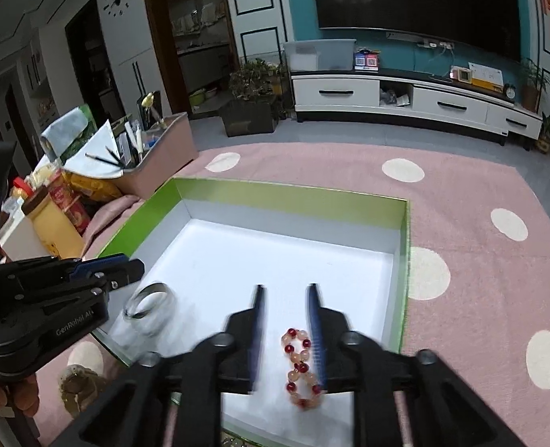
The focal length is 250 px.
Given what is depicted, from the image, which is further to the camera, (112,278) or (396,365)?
(112,278)

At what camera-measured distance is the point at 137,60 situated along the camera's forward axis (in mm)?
1921

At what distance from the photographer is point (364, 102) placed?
146.0cm

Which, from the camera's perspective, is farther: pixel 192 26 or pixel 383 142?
pixel 192 26

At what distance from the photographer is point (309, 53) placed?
4.436 feet

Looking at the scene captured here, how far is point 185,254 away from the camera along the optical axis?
28.8cm

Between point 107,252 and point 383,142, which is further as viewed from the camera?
point 383,142

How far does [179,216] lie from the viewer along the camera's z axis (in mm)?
316

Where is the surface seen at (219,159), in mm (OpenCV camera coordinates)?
(-110, -125, 465)

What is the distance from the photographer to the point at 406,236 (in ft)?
0.547

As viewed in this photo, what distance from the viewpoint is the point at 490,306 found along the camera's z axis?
6.48 inches

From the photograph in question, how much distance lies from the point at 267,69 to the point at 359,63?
678 millimetres

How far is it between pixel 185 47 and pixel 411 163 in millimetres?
3903

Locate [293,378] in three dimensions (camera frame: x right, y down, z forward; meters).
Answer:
(0.013, 0.120, 0.163)

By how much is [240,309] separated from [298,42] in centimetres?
169.1

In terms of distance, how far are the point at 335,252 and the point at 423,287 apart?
10.0cm

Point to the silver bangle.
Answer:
(147,302)

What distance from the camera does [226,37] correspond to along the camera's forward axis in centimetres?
294.9

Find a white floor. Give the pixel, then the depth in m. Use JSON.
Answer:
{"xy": [281, 263], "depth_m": 0.257}
